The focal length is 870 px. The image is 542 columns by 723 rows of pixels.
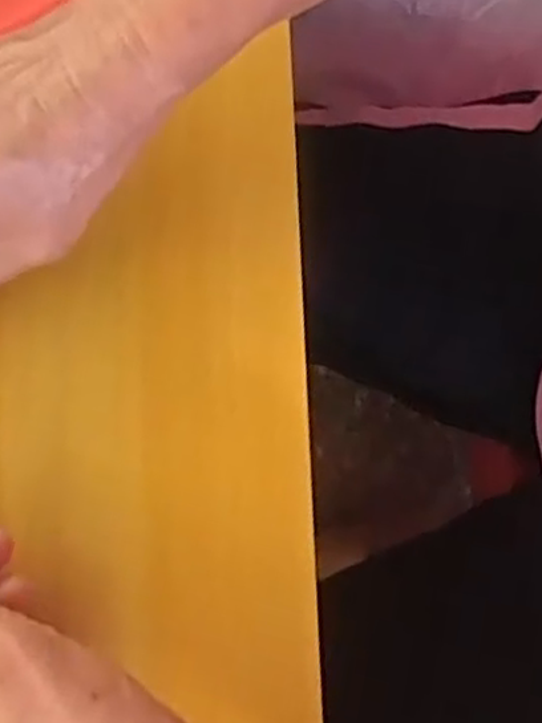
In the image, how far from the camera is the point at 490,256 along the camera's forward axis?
0.504 metres

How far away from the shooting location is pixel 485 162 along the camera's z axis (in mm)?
482

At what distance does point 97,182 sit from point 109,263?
5.9 cm

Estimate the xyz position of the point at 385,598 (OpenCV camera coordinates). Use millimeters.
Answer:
(63, 128, 498)

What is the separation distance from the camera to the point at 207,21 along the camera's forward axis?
271mm

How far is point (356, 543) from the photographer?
31.06 inches

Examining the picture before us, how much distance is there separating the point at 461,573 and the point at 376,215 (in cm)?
20.9

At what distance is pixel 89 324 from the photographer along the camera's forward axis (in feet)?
1.105

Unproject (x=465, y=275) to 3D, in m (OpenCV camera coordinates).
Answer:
(0.114, -0.052, 0.509)

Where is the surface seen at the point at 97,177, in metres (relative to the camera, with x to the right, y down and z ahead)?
(-0.057, -0.061, 0.280)

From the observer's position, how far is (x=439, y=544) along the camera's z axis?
0.523 meters

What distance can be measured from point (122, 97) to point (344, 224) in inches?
9.93

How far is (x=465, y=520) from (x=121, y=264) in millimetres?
294

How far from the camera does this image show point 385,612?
1.613 feet

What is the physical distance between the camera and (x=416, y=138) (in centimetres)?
48.1

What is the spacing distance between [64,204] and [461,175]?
27.7 centimetres

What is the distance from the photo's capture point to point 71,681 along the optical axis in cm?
25.0
